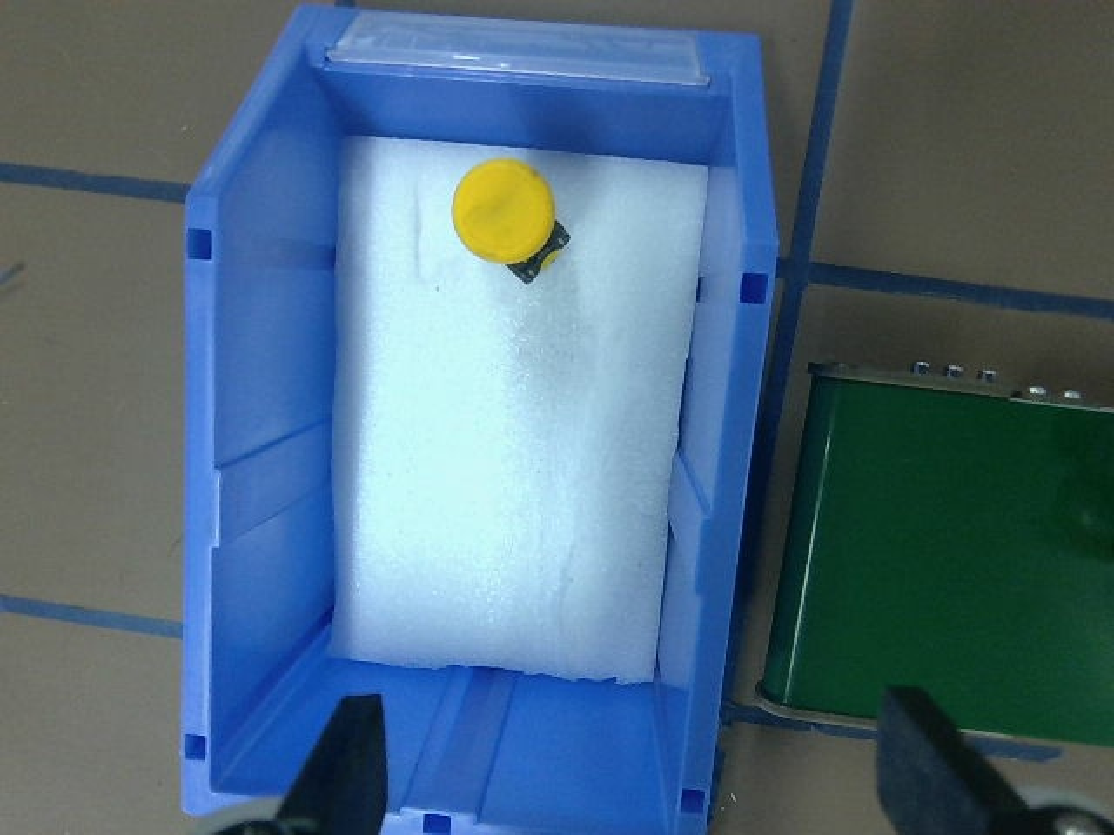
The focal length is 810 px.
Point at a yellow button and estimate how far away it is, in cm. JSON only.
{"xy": [505, 213], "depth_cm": 29.7}
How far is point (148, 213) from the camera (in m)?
0.42
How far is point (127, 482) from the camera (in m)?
0.44
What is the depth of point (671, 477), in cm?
39.0
